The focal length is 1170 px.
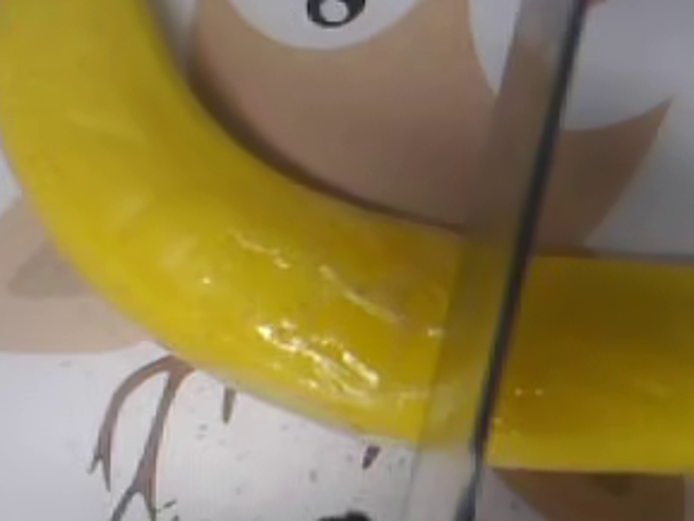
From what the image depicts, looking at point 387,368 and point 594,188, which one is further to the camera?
point 594,188

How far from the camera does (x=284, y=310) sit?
178 millimetres

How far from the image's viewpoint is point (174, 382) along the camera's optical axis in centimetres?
21.1

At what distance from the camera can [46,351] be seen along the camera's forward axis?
0.701 feet

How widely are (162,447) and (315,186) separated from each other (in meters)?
0.054

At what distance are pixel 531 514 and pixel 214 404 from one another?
60mm

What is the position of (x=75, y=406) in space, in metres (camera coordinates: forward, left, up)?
(0.212, 0.049, -0.026)

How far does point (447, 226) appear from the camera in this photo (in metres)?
0.210

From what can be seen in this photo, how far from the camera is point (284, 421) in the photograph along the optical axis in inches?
8.24

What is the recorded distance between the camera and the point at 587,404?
0.565 ft

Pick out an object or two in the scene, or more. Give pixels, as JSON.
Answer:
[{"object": "blade", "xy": [553, 78]}]

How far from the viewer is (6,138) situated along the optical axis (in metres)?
0.192

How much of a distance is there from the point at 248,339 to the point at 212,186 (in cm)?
2.4

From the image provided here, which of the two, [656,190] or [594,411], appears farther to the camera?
[656,190]

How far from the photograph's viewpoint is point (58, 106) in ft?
0.611

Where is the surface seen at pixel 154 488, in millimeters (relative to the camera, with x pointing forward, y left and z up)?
(210, 34, -41)
